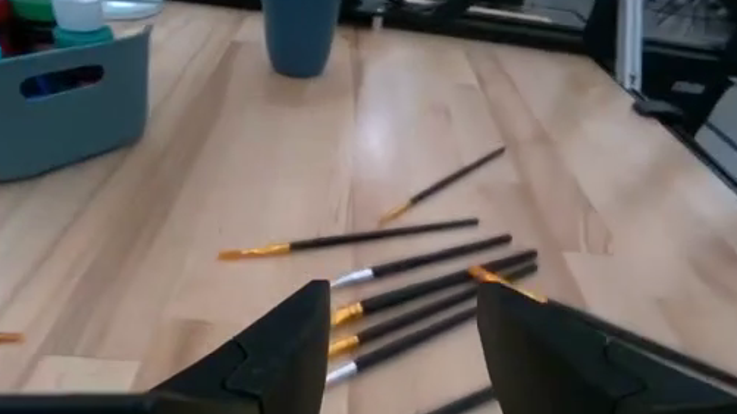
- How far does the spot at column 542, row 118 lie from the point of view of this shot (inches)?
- Approximately 19.2 in.
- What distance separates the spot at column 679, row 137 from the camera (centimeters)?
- Somewhere near 49.9 cm.
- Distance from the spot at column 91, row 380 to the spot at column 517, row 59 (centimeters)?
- My estimate is 59.7 cm.
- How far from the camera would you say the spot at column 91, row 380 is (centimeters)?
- Somewhere near 19.8 cm.
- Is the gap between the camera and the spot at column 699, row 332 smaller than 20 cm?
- no
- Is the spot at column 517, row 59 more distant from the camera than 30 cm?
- yes
